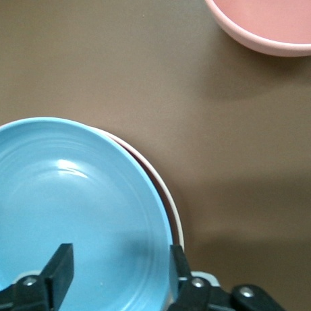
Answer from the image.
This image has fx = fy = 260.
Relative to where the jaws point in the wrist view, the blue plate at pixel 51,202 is 0.018 meters up.
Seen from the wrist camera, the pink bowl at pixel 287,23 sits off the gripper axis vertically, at 0.157 meters up.
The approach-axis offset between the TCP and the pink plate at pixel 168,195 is 0.045 meters.
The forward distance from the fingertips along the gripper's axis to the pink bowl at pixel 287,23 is 0.041 meters.
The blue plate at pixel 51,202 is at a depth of 0.227 meters.
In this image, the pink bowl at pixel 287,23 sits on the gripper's right.
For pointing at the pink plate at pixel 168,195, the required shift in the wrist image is up.
